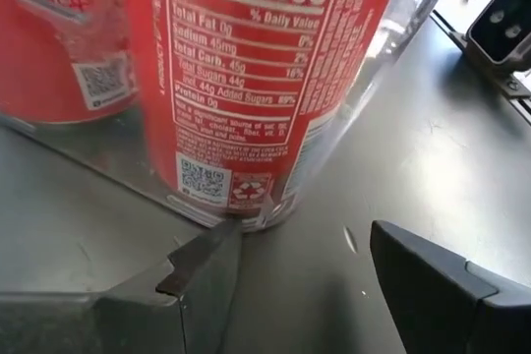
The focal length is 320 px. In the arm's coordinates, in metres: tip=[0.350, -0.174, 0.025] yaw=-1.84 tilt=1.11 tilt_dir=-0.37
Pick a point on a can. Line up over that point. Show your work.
Can: pixel (255, 98)
Going straight down, the gripper lands at: (294, 259)
Gap right in the image: about -0.025 m
Gap up in the image: about -0.003 m
Image right, in the arm's axes = (cos(yaw), sin(yaw)) = (cos(-1.84), sin(-1.84)) = (-0.266, -0.964)
Image up, in the arm's axes = (-sin(yaw), cos(yaw)) = (0.964, -0.266)
Move = gap right * image right + gap up * image up = -0.025 * (-0.266, -0.964) + (-0.003) * (0.964, -0.266) = (0.004, 0.025) m
Goal = tip + move = (0.350, -0.174) + (0.004, 0.025) = (0.354, -0.149) m
Distance to move = sqrt(0.004^2 + 0.025^2) = 0.025 m
Lined up already (within 0.02 m)? 0.025 >= 0.02, so no
